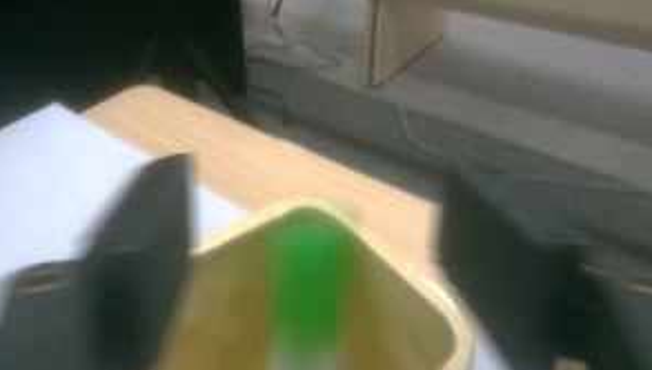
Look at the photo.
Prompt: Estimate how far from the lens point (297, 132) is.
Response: 1.587 m

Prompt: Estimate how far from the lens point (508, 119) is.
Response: 1.658 m

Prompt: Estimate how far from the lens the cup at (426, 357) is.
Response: 0.153 m

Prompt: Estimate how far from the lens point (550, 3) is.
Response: 1.346 m

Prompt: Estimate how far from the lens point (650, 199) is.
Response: 1.389 m

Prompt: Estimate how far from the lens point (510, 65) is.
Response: 1.931 m

